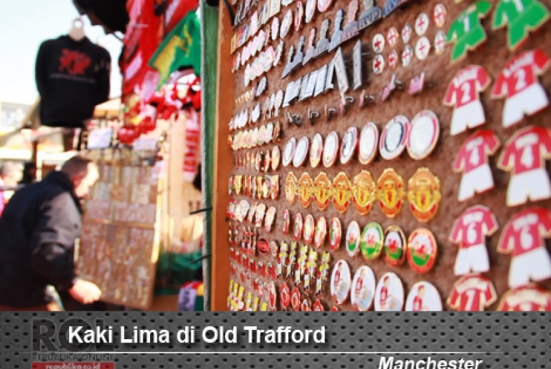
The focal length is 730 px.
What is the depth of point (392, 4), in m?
0.424
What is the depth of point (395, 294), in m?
0.424
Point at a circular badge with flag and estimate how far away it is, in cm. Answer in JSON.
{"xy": [421, 250], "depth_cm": 39.9}
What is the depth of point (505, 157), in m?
0.351
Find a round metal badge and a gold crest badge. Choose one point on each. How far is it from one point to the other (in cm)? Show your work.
Round metal badge: at (423, 135), depth ≈ 39.5 cm
Gold crest badge: at (423, 194), depth ≈ 39.7 cm
Gap across the image ≈ 3.3 cm
Depth gap = 39.7 − 39.5 = 0.2 cm
Straight-line distance = √(gap across the image² + depth gap²) = √(3.3² + 0.2²) = 3.3 cm
